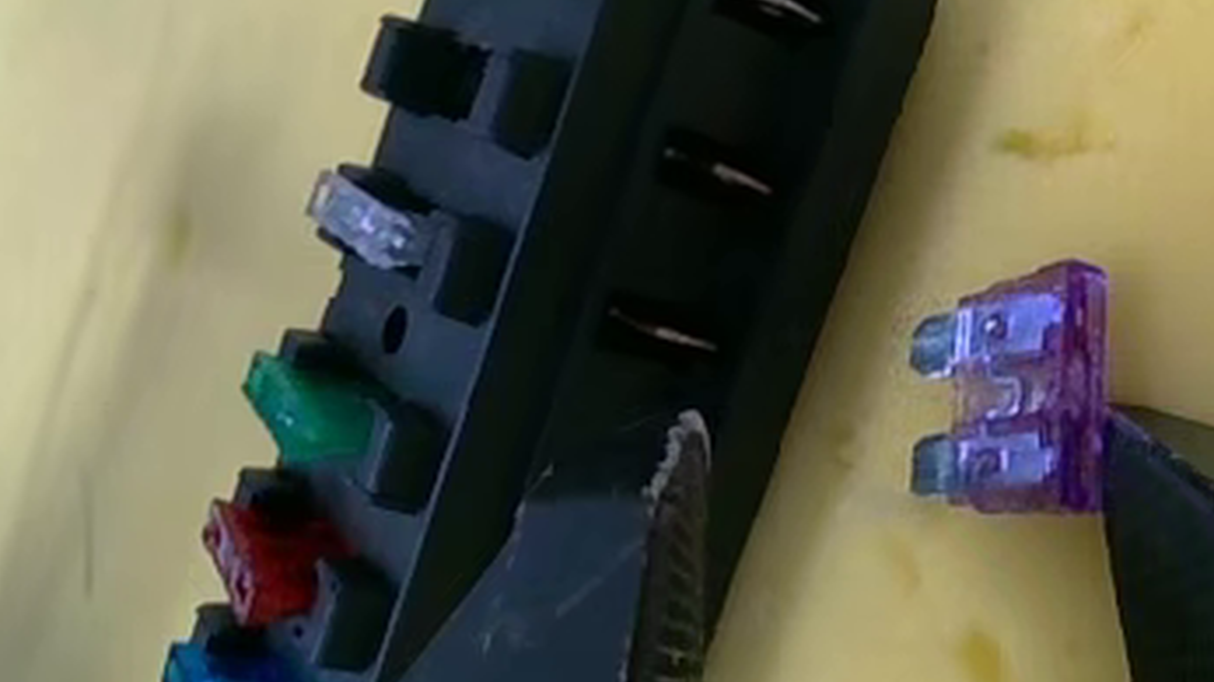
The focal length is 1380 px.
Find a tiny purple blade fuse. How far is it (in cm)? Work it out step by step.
Pixel: (1016, 351)
Endpoints: (1007, 285), (1007, 512)
Size in the image = 512 - 285 = 227 px
Real size ≈ 1.7 cm
Depth = focal length * real size / size in the image = 1380 * 1.7 / 227 = 10.3 cm
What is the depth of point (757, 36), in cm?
11.8
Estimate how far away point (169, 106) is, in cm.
28.4
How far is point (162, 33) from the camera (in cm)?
29.9
